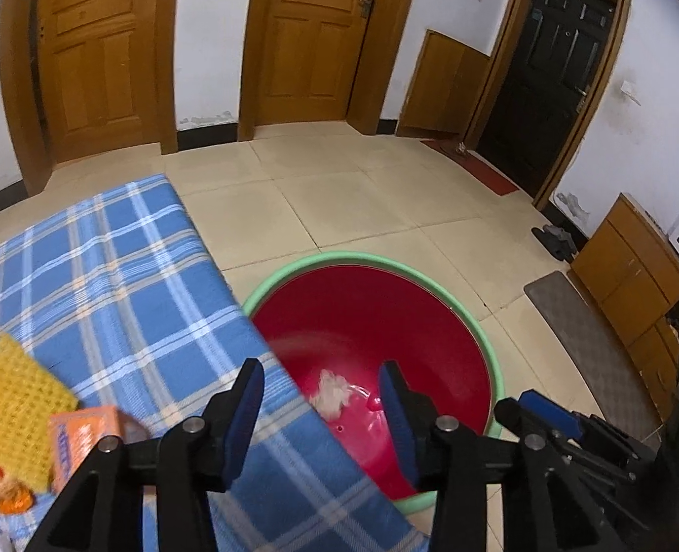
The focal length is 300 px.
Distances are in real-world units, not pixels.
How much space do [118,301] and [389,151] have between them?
76.69 inches

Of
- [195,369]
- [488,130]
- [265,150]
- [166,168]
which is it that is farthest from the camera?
[488,130]

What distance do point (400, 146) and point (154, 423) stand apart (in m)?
2.16

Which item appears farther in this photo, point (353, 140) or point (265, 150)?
point (353, 140)

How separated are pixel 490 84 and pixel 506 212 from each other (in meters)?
1.21

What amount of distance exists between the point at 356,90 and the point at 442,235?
4.422 ft

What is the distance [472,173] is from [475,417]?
213.4 centimetres

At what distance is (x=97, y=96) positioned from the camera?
107.8 cm

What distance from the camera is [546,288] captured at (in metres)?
1.25

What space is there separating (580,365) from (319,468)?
53.44 inches

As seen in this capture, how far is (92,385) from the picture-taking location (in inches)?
5.78

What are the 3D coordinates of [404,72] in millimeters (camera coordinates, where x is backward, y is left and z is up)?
(-1714, -463, 1397)

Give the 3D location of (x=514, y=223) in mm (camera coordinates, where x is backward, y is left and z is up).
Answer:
(-1622, -1078, 330)

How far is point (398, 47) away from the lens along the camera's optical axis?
5.038 ft

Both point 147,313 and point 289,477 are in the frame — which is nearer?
point 289,477

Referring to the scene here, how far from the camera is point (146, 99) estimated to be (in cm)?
124.8

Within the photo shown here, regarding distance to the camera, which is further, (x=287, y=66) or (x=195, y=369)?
(x=287, y=66)

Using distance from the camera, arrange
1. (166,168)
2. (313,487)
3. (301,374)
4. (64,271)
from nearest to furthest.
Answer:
(313,487) < (64,271) < (301,374) < (166,168)

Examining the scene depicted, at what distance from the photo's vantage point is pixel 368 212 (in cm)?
132.2

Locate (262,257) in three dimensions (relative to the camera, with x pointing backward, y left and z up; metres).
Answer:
(-1.018, 0.264, 0.065)

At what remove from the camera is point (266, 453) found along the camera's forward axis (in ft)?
0.50

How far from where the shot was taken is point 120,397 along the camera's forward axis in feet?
0.49

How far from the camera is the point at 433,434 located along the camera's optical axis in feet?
0.24
